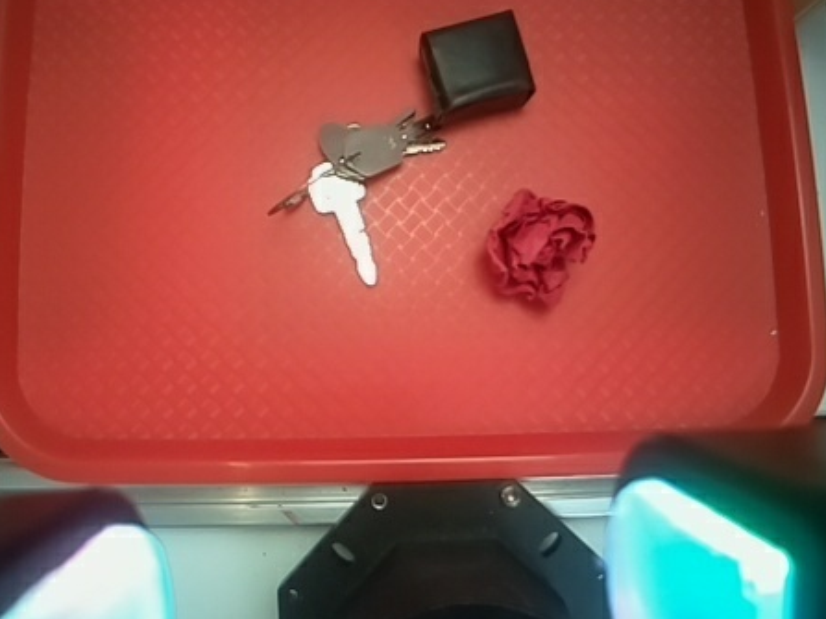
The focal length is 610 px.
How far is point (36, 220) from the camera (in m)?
0.298
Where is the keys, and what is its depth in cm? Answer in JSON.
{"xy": [352, 189], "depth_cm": 30.0}
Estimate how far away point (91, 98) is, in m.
0.303
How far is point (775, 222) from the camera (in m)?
0.304
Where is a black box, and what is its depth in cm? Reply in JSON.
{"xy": [479, 63], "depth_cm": 28.9}
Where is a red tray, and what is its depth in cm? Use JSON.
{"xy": [132, 322], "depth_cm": 29.5}
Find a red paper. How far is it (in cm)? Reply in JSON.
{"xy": [536, 246], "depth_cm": 25.7}
